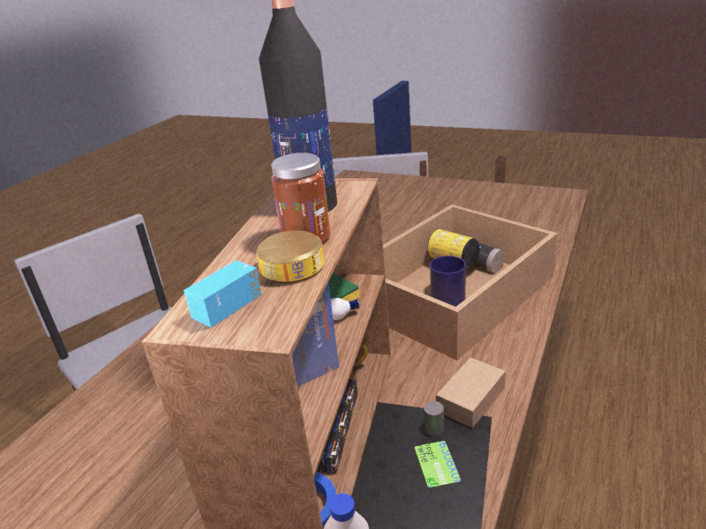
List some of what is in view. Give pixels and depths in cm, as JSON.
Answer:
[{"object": "can", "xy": [454, 246], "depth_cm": 137.9}, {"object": "cylinder", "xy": [433, 418], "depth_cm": 97.1}, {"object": "box", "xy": [471, 391], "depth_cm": 101.9}]

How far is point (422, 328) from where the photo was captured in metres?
1.195

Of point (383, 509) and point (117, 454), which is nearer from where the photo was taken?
point (383, 509)

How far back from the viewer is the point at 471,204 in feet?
5.888

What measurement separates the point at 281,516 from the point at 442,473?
29.8 cm

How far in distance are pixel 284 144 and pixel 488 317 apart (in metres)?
0.607

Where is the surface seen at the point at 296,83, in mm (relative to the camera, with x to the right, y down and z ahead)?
(-77, -249, 787)

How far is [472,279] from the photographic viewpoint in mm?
1412

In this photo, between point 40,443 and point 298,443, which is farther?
point 40,443

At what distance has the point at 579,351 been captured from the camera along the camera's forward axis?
96.67 inches

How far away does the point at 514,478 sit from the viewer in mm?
1927

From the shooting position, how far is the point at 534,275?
131.2cm

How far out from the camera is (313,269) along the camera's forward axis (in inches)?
28.39

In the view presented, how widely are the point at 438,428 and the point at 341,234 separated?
39.7 cm

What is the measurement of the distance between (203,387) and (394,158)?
1778 mm

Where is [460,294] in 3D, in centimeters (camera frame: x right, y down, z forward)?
(24.5, 7.0, 130.7)

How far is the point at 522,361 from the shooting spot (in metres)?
1.141
